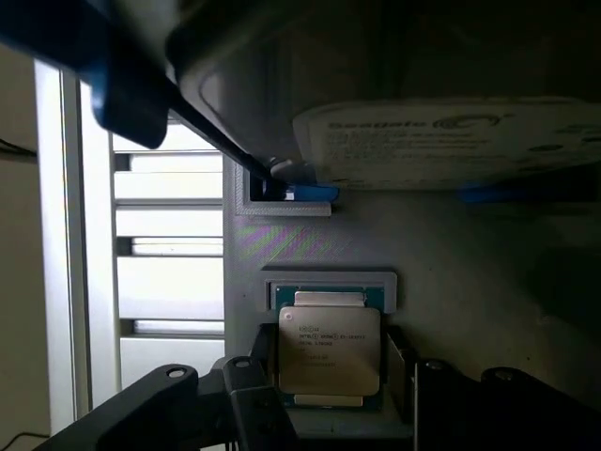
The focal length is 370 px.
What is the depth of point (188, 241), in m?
0.172
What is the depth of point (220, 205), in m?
0.168
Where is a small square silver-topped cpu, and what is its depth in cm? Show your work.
Pixel: (329, 354)
Opposite edges: (329, 306), (329, 395)
Size in pixels = 395 - 306 = 89 px
Physical size ≈ 3.5 cm
Distance = focal length · physical size / size in pixels = 370 · 3.5 / 89 = 14.6 cm
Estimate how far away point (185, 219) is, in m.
0.171
